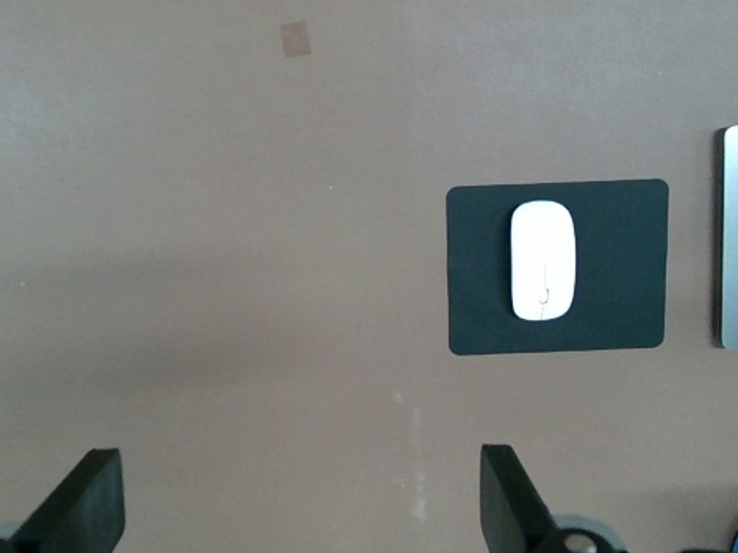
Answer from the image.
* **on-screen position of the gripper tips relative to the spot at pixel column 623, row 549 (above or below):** above
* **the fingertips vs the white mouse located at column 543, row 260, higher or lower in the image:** lower
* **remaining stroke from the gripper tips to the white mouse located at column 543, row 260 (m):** 0.397
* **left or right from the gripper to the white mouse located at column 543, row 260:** right
